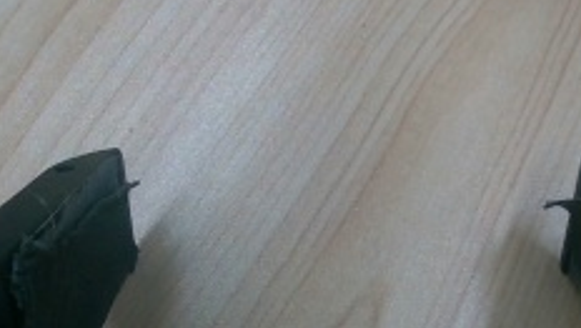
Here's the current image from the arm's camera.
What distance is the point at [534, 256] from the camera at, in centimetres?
approximately 10.0cm
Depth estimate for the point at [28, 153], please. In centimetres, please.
approximately 11.3cm
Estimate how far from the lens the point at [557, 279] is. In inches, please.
approximately 3.9in
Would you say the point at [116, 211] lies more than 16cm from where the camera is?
nope
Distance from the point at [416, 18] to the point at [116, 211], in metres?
approximately 0.081m
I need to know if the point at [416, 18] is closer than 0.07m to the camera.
nope
